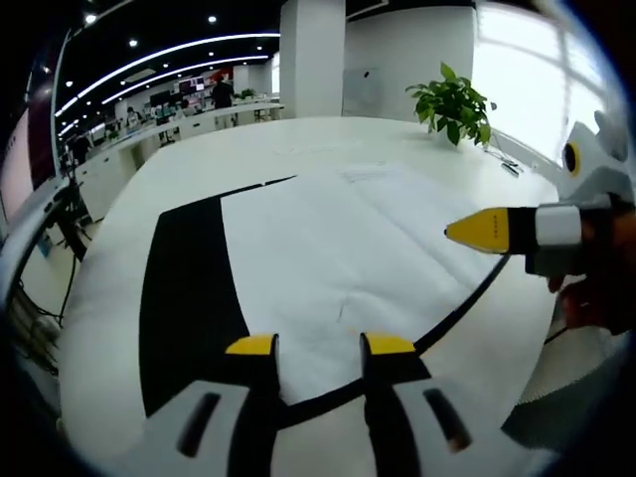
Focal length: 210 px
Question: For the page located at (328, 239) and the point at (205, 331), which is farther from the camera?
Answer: the page located at (328, 239)

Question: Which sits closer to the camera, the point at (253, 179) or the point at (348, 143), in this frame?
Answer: the point at (253, 179)

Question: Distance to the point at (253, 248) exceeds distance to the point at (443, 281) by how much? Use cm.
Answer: 4.2 centimetres

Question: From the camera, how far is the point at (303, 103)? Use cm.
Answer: 236.5 centimetres

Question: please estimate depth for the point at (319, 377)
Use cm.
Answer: 11.7 centimetres

